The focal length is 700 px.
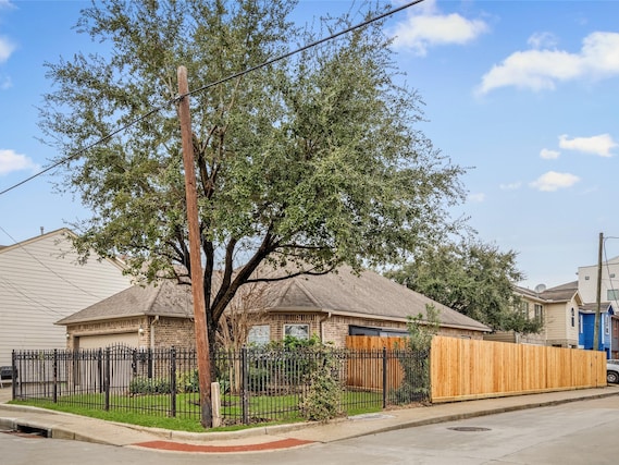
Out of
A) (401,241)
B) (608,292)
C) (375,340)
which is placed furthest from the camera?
(608,292)

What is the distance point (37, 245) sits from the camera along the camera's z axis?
110 feet

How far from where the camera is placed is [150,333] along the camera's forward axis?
82.9 feet

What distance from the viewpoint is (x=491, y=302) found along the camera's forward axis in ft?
144

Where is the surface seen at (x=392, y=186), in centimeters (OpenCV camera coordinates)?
(207, -115, 1761)

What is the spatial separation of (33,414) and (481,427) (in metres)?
11.5

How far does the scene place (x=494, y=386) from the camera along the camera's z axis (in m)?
25.0

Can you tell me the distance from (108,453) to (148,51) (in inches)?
438

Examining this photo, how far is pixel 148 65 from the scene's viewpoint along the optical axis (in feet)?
63.3

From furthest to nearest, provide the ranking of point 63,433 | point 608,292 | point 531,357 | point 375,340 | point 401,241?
point 608,292, point 531,357, point 375,340, point 401,241, point 63,433

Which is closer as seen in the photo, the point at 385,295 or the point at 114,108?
the point at 114,108

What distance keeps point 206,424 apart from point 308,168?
6453mm

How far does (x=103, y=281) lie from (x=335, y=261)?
65.4ft

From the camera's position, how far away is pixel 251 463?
453 inches

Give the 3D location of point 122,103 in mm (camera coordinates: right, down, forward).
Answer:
(-5261, -3610, 19573)

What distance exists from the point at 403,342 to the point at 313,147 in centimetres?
826

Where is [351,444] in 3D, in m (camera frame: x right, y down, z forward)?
(0.82, 4.08, 13.49)

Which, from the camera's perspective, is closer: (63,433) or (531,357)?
(63,433)

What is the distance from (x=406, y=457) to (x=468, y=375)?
12067 millimetres

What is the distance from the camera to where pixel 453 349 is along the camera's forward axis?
73.0 feet

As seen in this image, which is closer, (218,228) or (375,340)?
(218,228)

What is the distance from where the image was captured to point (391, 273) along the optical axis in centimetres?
4849

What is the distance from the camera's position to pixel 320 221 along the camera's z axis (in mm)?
17165
